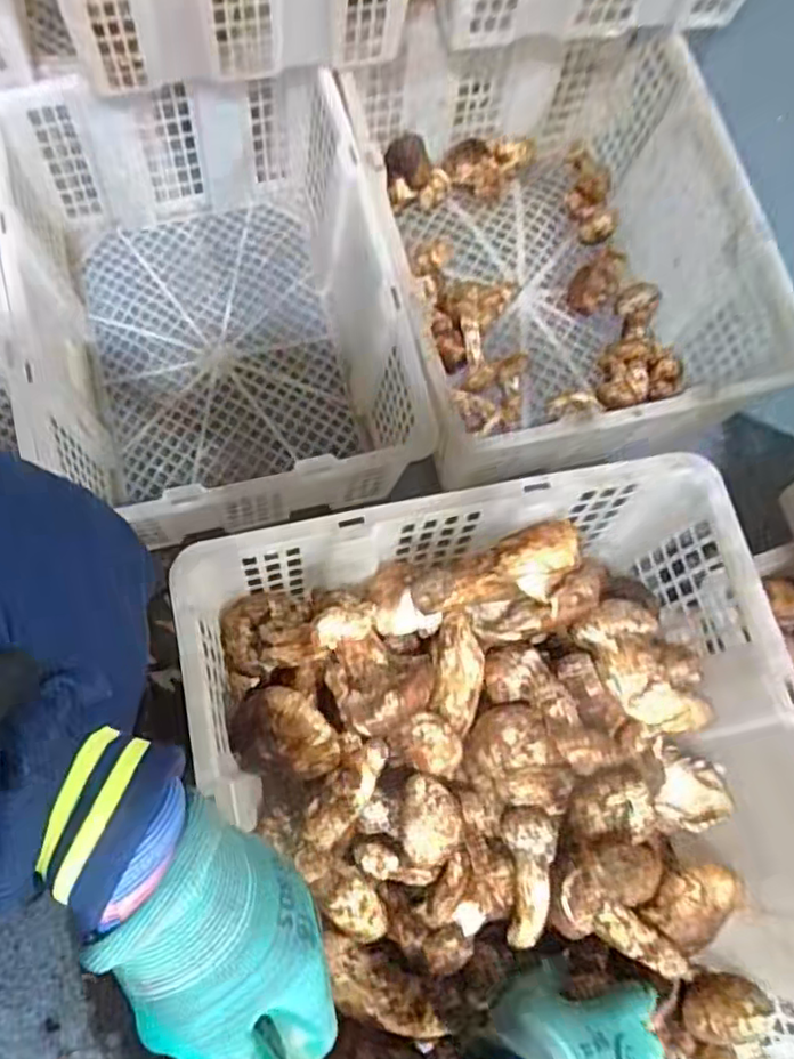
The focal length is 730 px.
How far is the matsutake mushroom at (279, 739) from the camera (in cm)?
46.4
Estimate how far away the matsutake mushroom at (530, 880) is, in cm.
47.6
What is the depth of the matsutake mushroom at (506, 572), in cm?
47.3
